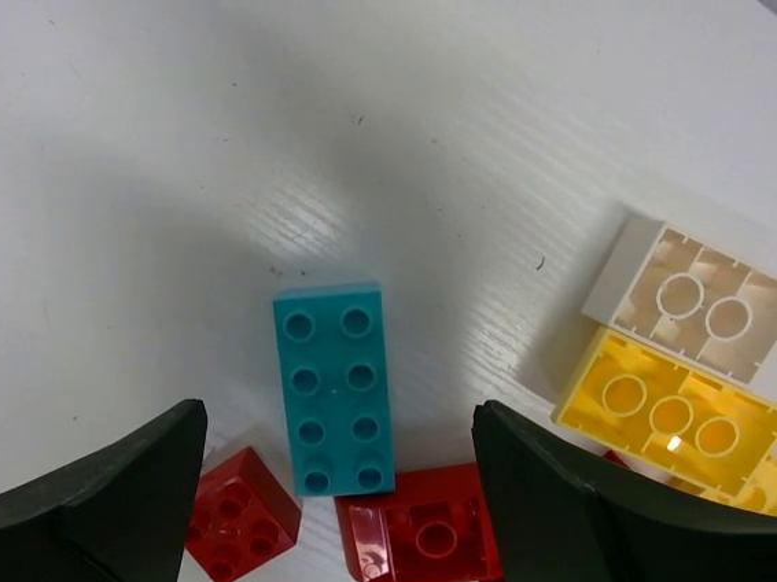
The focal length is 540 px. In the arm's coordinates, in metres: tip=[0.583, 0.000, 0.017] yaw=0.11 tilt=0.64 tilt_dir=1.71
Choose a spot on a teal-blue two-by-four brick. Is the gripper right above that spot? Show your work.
Teal-blue two-by-four brick: at (334, 389)
Where the gripper would land: (338, 401)
Offset right in the picture ≈ -0.002 m
Offset up in the picture ≈ 0.003 m
Picture right, in the arm's axes = (cos(yaw), sin(yaw)) = (cos(0.11), sin(0.11)) = (0.994, 0.110)
Picture up, in the arm's axes = (-sin(yaw), cos(yaw)) = (-0.110, 0.994)
Move = offset right × picture right + offset up × picture up = -0.002 × (0.994, 0.110) + 0.003 × (-0.110, 0.994) = (-0.002, 0.003) m
New position = tip + move = (0.583, 0.000) + (-0.002, 0.003) = (0.581, 0.003) m
Distance to move = √((-0.002)² + 0.003²) = 0.004 m
Lined up (within 0.02 m)? 0.004 < 0.02, so yes
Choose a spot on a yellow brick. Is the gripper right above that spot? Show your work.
Yellow brick: at (670, 416)
Where the gripper would land: (338, 401)
Offset right in the picture ≈ 0.098 m
Offset up in the picture ≈ -0.005 m
Picture right, in the arm's axes = (cos(yaw), sin(yaw)) = (cos(0.11), sin(0.11)) = (0.994, 0.110)
Picture up, in the arm's axes = (-sin(yaw), cos(yaw)) = (-0.110, 0.994)
Move = offset right × picture right + offset up × picture up = 0.098 × (0.994, 0.110) + (-0.005) × (-0.110, 0.994) = (0.098, 0.006) m
New position = tip + move = (0.583, 0.000) + (0.098, 0.006) = (0.681, 0.006) m
Distance to move = √(0.098² + 0.006²) = 0.098 m
Lined up (within 0.02 m)? 0.098 ≥ 0.02, so no
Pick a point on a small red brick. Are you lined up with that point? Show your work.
Small red brick: at (235, 515)
Where the gripper would land: (338, 401)
Offset right in the picture ≈ -0.034 m
Offset up in the picture ≈ -0.040 m
Picture right, in the arm's axes = (cos(yaw), sin(yaw)) = (cos(0.11), sin(0.11)) = (0.994, 0.110)
Picture up, in the arm's axes = (-sin(yaw), cos(yaw)) = (-0.110, 0.994)
Move = offset right × picture right + offset up × picture up = -0.034 × (0.994, 0.110) + (-0.040) × (-0.110, 0.994) = (-0.029, -0.044) m
New position = tip + move = (0.583, 0.000) + (-0.029, -0.044) = (0.554, -0.044) m
Distance to move = √((-0.029)² + (-0.044)²) = 0.053 m
Lined up (within 0.02 m)? 0.053 ≥ 0.02, so no
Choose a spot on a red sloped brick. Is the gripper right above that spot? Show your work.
Red sloped brick: at (420, 527)
Where the gripper would land: (338, 401)
Offset right in the picture ≈ 0.025 m
Offset up in the picture ≈ -0.041 m
Picture right, in the arm's axes = (cos(yaw), sin(yaw)) = (cos(0.11), sin(0.11)) = (0.994, 0.110)
Picture up, in the arm's axes = (-sin(yaw), cos(yaw)) = (-0.110, 0.994)
Move = offset right × picture right + offset up × picture up = 0.025 × (0.994, 0.110) + (-0.041) × (-0.110, 0.994) = (0.029, -0.038) m
New position = tip + move = (0.583, 0.000) + (0.029, -0.038) = (0.612, -0.038) m
Distance to move = √(0.029² + (-0.038)²) = 0.048 m
Lined up (within 0.02 m)? 0.048 ≥ 0.02, so no
